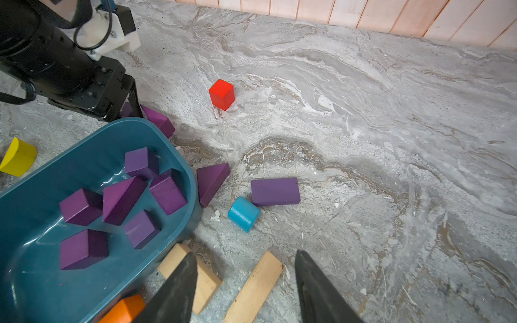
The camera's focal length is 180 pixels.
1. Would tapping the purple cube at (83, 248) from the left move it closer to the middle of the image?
yes
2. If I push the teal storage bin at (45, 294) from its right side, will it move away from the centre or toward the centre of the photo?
away from the centre
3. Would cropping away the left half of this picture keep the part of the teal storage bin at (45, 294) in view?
no
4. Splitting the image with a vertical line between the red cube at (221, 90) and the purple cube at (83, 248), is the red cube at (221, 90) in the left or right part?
right
